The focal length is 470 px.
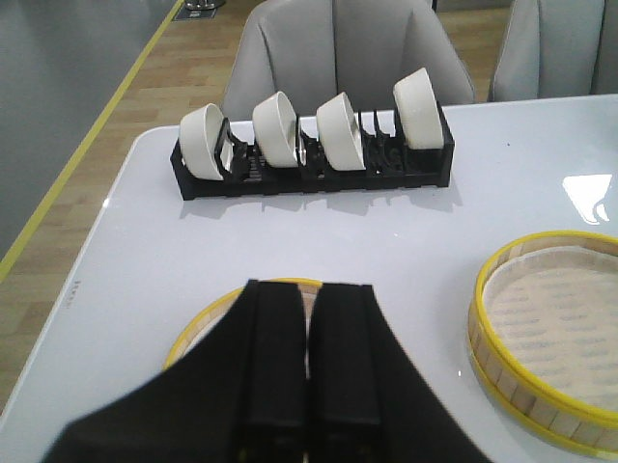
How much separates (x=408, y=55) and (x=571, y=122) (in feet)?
1.032

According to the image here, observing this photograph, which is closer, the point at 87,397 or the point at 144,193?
the point at 87,397

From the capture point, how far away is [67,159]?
7.633 feet

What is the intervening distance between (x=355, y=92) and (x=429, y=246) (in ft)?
1.571

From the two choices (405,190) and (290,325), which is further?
(405,190)

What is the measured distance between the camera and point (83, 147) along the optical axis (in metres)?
2.464

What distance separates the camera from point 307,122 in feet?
2.801

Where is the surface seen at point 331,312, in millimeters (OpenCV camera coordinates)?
(5, 22, 102)

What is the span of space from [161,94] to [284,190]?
238.9 cm

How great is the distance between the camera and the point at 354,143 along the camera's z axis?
2.177 feet

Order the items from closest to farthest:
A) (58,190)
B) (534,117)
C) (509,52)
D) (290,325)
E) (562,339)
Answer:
(290,325) < (562,339) < (534,117) < (509,52) < (58,190)

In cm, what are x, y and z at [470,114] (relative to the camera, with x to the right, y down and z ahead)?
(28.3, -16.9, 83.8)

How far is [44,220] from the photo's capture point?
2.066 metres

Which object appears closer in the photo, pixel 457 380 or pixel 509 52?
pixel 457 380

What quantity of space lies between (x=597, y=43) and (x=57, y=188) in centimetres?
217.6

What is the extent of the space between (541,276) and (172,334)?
0.420 metres

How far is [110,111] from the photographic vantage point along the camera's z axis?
272.6cm

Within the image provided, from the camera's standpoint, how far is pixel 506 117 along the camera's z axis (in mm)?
823

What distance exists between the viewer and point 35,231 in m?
2.016

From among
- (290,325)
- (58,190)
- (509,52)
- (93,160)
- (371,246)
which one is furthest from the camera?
(93,160)

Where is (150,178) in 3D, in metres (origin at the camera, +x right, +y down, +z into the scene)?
(-0.259, -0.050, 0.770)

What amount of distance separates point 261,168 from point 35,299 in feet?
4.681

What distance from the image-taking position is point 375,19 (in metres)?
0.927
